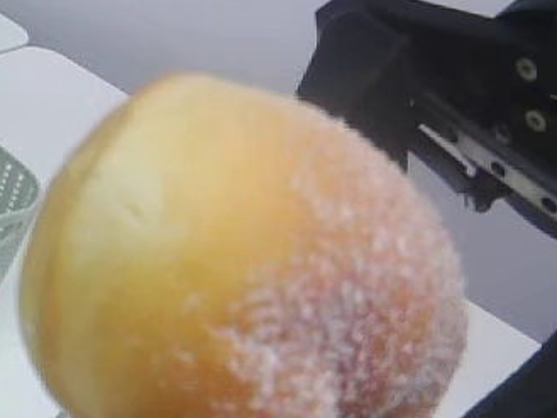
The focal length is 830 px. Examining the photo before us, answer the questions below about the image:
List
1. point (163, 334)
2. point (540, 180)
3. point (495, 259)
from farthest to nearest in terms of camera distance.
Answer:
point (495, 259)
point (540, 180)
point (163, 334)

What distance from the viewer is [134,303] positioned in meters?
0.097

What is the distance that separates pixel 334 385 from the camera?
10.2cm

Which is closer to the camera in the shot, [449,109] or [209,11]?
[449,109]

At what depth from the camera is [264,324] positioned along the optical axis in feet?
0.316

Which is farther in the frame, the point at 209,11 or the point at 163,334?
the point at 209,11

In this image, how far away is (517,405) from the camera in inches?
6.74

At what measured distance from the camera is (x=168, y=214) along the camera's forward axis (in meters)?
0.100

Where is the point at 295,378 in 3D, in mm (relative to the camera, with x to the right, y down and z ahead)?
(2, 20, 97)

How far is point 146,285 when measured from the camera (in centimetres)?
9.7

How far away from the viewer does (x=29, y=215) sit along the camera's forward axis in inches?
18.36

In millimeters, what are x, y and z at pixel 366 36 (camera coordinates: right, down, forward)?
(22, -44, 216)

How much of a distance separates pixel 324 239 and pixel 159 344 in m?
0.024

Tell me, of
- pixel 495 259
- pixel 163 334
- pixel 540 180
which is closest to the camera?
pixel 163 334

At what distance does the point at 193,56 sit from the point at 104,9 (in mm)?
112

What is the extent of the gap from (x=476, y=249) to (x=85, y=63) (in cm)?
46.7

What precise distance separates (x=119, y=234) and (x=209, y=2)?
796mm

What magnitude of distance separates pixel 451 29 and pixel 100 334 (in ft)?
0.466

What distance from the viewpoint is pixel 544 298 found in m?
0.824

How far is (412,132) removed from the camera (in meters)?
0.233

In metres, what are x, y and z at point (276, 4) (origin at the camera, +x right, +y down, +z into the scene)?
(-0.002, -0.203, 0.844)

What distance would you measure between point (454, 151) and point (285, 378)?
0.487ft

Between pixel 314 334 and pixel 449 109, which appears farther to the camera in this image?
pixel 449 109
